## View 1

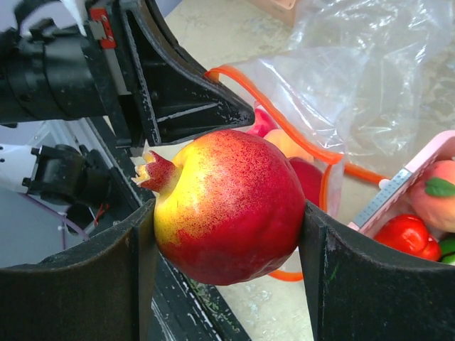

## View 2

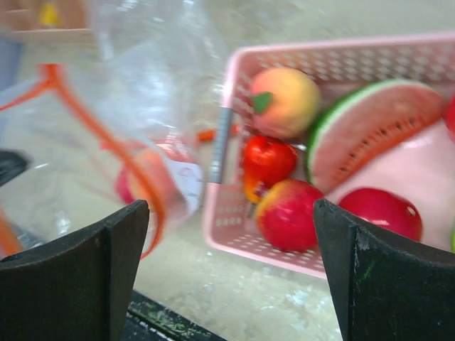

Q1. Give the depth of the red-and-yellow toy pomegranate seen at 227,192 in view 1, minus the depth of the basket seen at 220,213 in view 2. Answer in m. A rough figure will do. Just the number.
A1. -0.19

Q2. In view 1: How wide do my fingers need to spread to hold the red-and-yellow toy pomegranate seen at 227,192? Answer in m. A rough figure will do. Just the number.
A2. 0.06

